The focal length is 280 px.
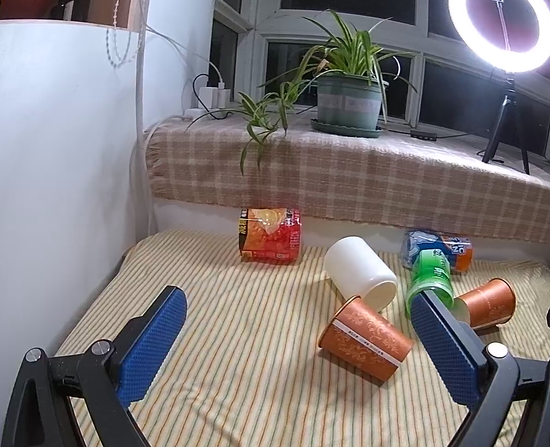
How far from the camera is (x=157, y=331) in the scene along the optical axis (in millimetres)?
84

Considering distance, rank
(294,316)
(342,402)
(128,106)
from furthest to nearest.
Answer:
(128,106), (294,316), (342,402)

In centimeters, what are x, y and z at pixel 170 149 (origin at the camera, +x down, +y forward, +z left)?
(-12.9, 45.4, 18.8)

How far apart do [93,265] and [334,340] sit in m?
0.394

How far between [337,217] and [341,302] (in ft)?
0.513

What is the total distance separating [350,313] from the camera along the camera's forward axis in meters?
0.252

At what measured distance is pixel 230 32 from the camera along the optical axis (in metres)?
0.851

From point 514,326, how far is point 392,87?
1015 millimetres

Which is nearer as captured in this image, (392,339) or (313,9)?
(392,339)

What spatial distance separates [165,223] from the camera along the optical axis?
0.521 meters

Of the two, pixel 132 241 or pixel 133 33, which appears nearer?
pixel 133 33

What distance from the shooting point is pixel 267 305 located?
13.84 inches

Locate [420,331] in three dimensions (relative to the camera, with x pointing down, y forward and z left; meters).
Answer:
(0.043, 0.090, -0.055)

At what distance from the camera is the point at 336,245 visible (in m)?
0.375

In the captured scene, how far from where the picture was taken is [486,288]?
0.286 metres

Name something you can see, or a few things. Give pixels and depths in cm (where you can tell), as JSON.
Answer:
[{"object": "white cup", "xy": [360, 272], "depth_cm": 32.8}, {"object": "white wall", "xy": [27, 199]}, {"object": "red-orange bottle", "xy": [270, 234], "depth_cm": 40.8}]

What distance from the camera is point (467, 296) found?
286 mm

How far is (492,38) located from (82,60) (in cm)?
72.1
